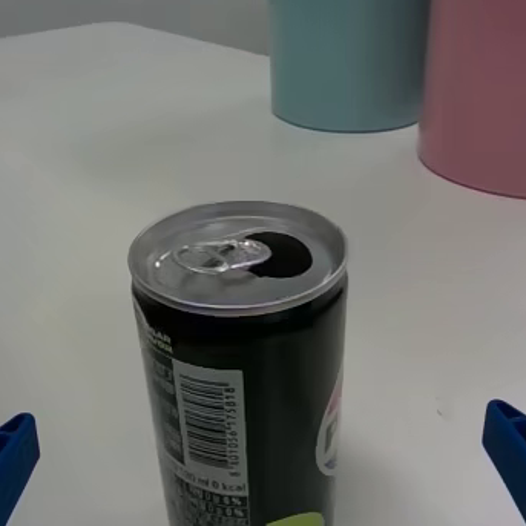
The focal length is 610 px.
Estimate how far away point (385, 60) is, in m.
0.494
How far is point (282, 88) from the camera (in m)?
0.540
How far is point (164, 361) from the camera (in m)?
0.136
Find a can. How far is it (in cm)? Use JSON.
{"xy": [241, 336], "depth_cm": 12.6}
